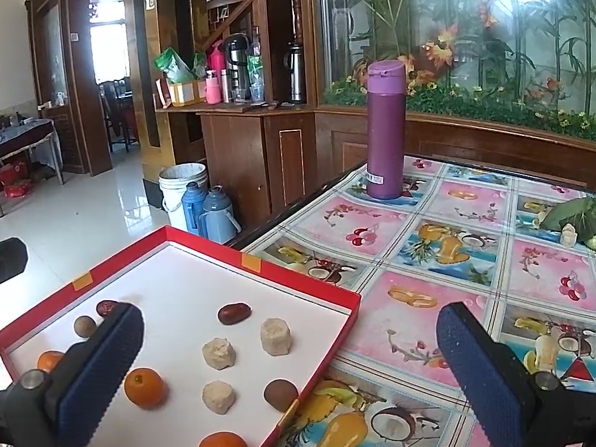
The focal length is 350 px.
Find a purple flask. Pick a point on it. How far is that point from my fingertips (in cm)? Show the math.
Where the fingertips would meet: at (291, 303), depth ~ 12.9 cm
Purple flask: at (384, 129), depth ~ 52.3 cm
Ahead = object depth - fingertip depth = 52.3 - 12.9 = 39.4 cm
Right of the fingertips ~ 14.9 cm
Down from the fingertips ~ -15.9 cm
Distance = sqrt(ahead**2 + right**2 + down**2) = sqrt(39.4**2 + 14.9**2 + (-15.9)**2) = 45.0 cm
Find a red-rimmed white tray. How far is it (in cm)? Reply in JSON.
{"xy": [315, 287], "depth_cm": 32.9}
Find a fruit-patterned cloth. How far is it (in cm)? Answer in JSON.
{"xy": [575, 287], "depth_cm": 30.1}
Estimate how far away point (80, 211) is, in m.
2.506
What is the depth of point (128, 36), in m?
1.997
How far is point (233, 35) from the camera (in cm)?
177.3
